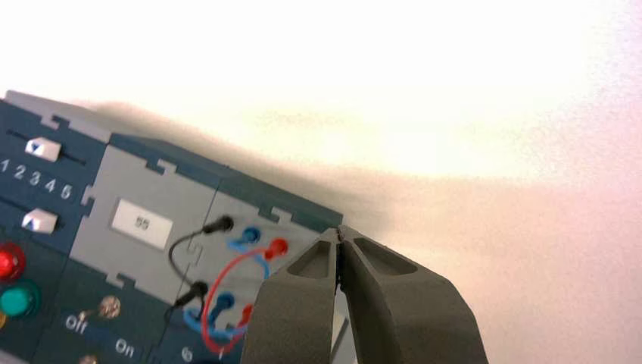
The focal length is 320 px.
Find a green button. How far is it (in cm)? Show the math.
Location: (17, 299)
Opposite edges: (16, 287), (16, 315)
Size in pixels = 315 - 287 = 28 px
Actual size ≈ 2.3 cm
Distance from the camera = focal length × actual size / size in pixels = 320 × 2.3 / 28 = 26.3 cm
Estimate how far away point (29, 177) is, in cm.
27.1
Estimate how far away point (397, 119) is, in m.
0.32
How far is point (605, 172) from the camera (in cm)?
30.3
